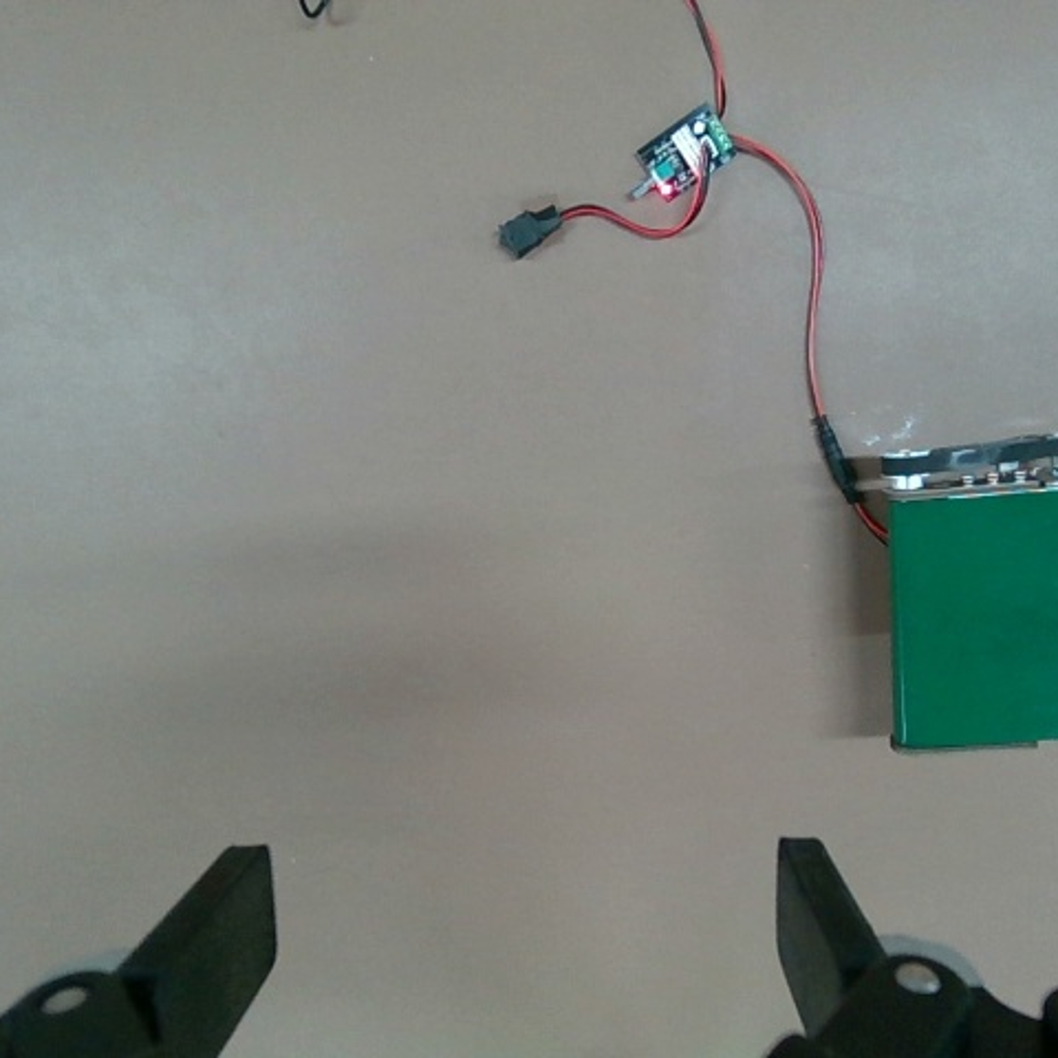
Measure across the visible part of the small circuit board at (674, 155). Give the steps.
True size ≈ 3.3 cm
Edge pixels: (661, 135), (693, 183)
Apparent size = √((693 - 661)² + (183 - 135)²) = 58 px
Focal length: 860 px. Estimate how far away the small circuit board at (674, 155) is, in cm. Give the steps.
Depth = focal length × true size / apparent size = 860 × 3.3 / 58 = 48.9 cm
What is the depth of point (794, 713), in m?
0.58
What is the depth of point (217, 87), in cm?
52.4
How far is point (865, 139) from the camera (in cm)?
50.6
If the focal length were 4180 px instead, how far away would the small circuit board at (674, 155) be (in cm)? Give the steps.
Depth = focal length × true size / apparent size = 4180 × 3.3 / 58 = 237.8 cm
